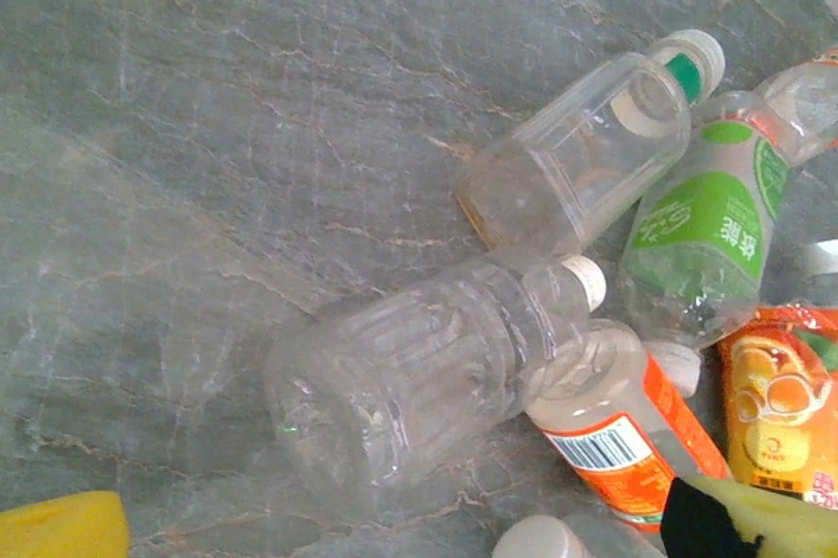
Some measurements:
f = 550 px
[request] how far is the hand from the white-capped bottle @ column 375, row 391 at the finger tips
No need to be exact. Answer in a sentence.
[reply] The gap between the jaw tips and the white-capped bottle @ column 375, row 391 is about 0.06 meters.
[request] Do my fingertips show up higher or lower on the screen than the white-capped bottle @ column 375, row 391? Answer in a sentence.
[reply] In the image, the fingertips appear lower than the white-capped bottle @ column 375, row 391.
